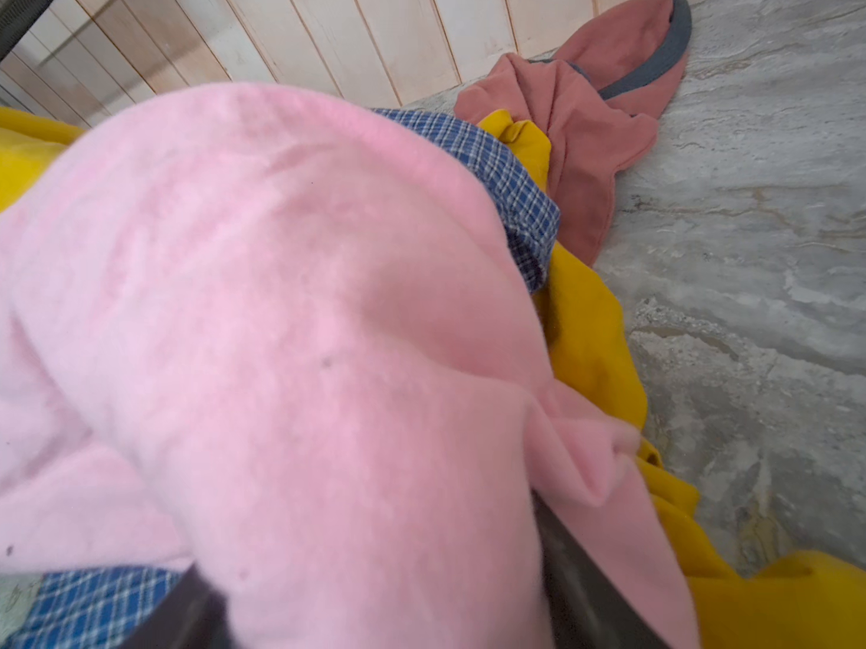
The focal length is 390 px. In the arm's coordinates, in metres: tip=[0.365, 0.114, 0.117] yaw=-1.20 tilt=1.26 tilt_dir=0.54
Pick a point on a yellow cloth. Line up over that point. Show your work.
Yellow cloth: pixel (809, 603)
Going straight down, the gripper lands at: (506, 582)
Offset right in the image ≈ 0.087 m
Offset up in the image ≈ -0.013 m
Image right, in the arm's axes = (cos(yaw), sin(yaw)) = (cos(-1.20), sin(-1.20)) = (0.362, -0.932)
Image up, in the arm's axes = (-sin(yaw), cos(yaw)) = (0.932, 0.362)
Move = offset right × image right + offset up × image up = 0.087 × (0.362, -0.932) + (-0.013) × (0.932, 0.362) = (0.019, -0.086) m
New position = tip + move = (0.365, 0.114) + (0.019, -0.086) = (0.384, 0.028) m
Distance to move = √(0.019² + (-0.086)²) = 0.088 m
Already lined up (within 0.02 m)? 0.088 ≥ 0.02, so no
